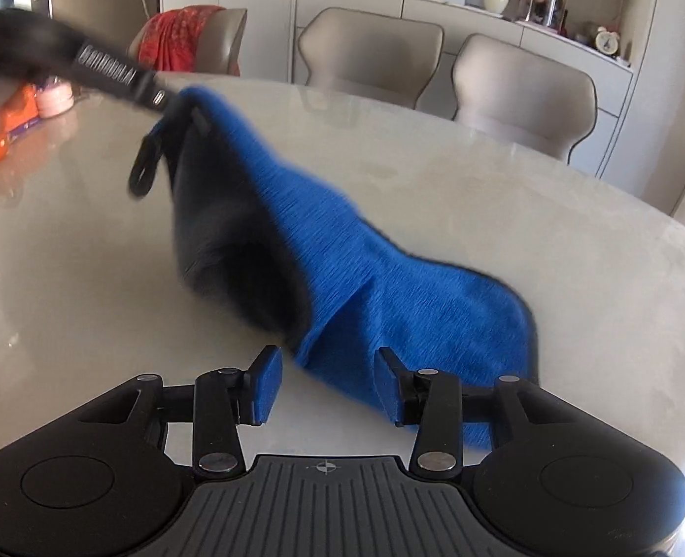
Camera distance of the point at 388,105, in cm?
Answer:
59.4 cm
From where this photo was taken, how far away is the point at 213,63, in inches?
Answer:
37.0 in
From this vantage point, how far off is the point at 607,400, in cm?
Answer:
22.3 cm
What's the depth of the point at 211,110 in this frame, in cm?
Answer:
18.4 cm
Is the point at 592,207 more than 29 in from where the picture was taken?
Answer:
no
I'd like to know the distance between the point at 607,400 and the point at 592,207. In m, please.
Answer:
0.328 m
